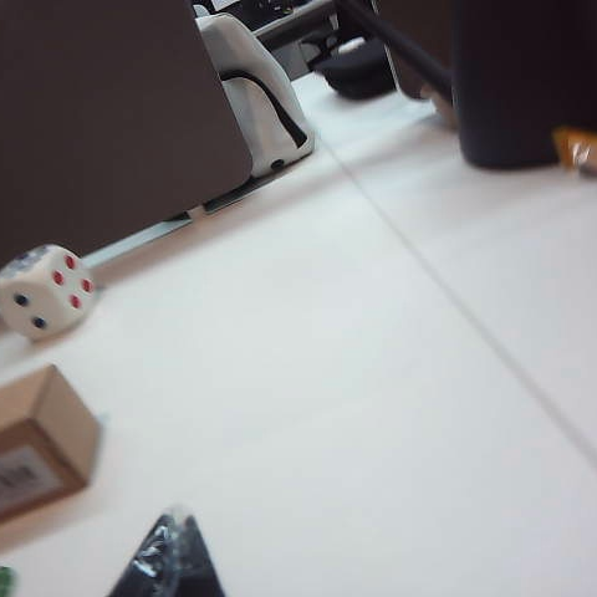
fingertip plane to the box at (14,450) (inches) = 8
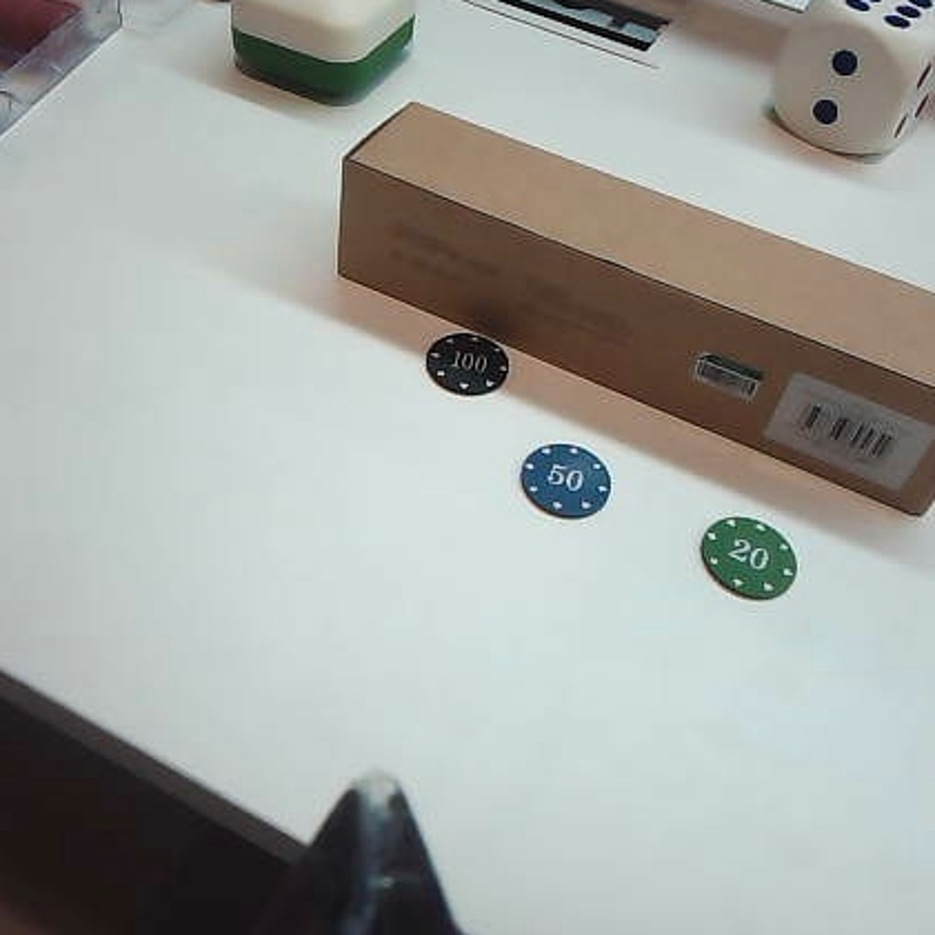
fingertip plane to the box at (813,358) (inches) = 12
